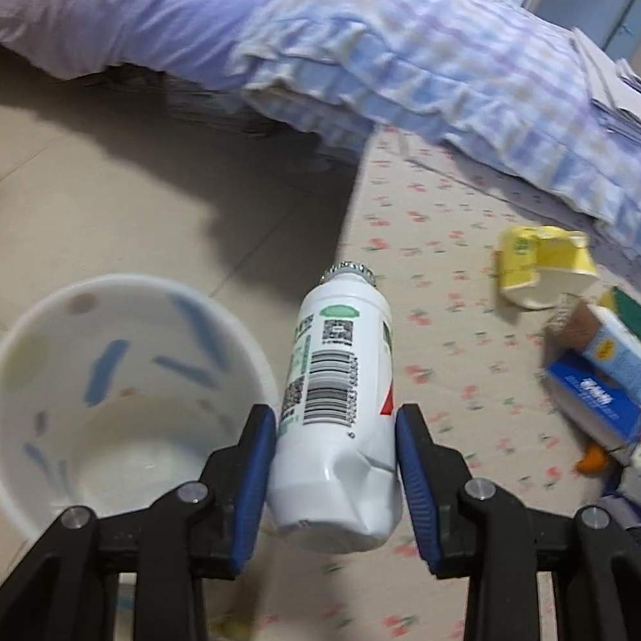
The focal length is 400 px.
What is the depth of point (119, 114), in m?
0.794
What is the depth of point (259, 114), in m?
0.818
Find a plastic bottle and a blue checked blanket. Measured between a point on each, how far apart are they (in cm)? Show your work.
Plastic bottle: pixel (334, 491), depth: about 9.2 cm
Blue checked blanket: pixel (345, 48), depth: about 37.2 cm
Difference in the image plane: about 34.4 cm
Depth difference = 37.2 - 9.2 = 28.0 cm
Distance = sqrt(difference in the image plane^2 + depth difference^2) = sqrt(34.4^2 + 28.0^2) = 44.4 cm
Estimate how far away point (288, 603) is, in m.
0.158
